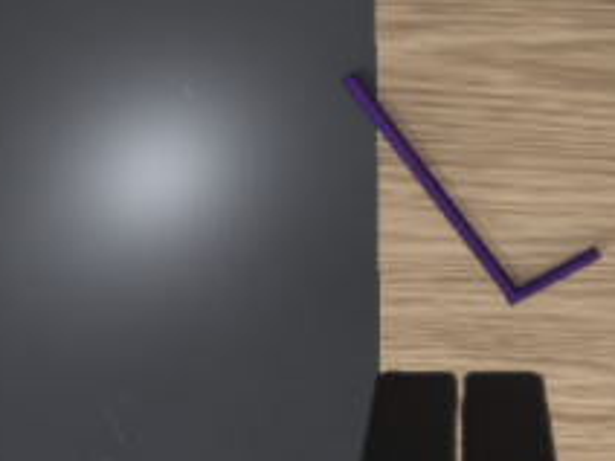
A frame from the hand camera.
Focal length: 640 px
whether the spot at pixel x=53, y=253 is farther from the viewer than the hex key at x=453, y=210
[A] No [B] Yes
B
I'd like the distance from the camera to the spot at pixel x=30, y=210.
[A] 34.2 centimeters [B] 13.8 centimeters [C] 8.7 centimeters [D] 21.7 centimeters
D
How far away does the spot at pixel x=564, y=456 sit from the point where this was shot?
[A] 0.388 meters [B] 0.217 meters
B
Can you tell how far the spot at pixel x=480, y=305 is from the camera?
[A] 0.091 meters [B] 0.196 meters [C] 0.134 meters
B
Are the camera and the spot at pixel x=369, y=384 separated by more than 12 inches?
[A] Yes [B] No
B
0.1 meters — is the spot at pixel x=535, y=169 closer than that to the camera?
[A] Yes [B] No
B
